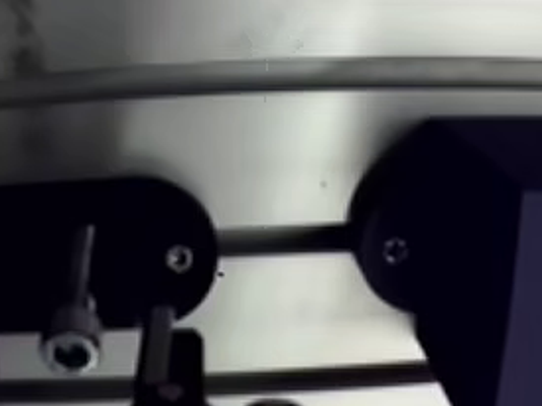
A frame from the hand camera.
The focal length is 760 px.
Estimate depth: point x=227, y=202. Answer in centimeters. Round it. Maybe 22cm.
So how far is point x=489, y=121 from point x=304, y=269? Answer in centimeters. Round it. Somewhere around 7cm.
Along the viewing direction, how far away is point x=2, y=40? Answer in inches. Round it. Somewhere near 8in.
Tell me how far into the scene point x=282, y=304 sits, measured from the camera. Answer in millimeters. 236mm from the camera.
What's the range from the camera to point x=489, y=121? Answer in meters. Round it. I'd estimate 0.22m.
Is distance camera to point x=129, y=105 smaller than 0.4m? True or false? true
